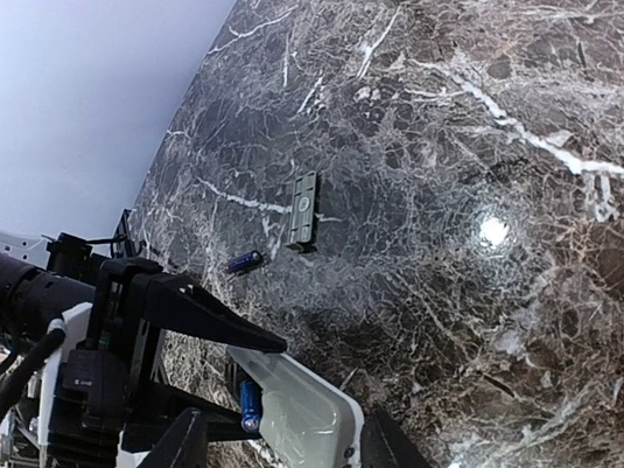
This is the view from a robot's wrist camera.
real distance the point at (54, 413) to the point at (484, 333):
0.173 metres
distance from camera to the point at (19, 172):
0.607 metres
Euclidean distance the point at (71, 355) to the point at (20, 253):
0.428 metres
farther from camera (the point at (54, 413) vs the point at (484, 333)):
The point at (484, 333)
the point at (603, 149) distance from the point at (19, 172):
0.827 metres
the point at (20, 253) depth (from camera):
0.436 metres
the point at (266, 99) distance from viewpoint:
0.401 metres
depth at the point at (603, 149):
0.143 metres
